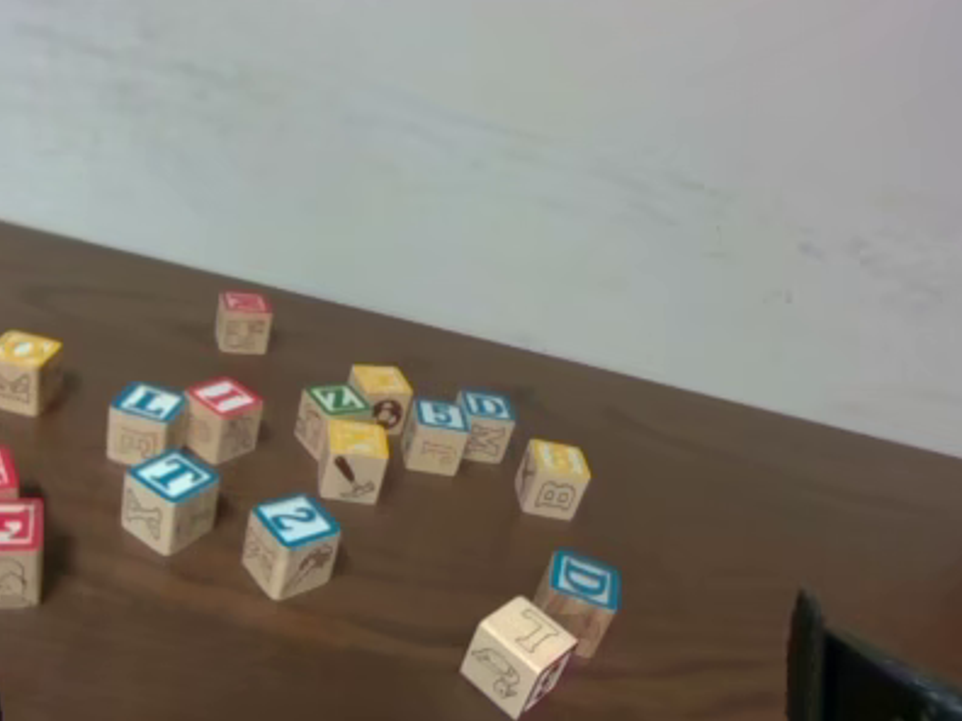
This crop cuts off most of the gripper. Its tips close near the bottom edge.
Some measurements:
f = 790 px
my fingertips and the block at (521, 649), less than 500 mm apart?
Yes
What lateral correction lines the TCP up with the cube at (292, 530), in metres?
Should be 0.041 m to the left.
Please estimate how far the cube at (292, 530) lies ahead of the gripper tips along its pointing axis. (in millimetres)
212 mm along the approach axis.
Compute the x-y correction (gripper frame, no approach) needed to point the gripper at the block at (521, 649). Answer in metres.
Go 0.051 m to the right and 0.135 m down.
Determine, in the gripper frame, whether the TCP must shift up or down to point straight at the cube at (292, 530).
For pointing at the cube at (292, 530), the required vertical shift in the gripper's frame is down.
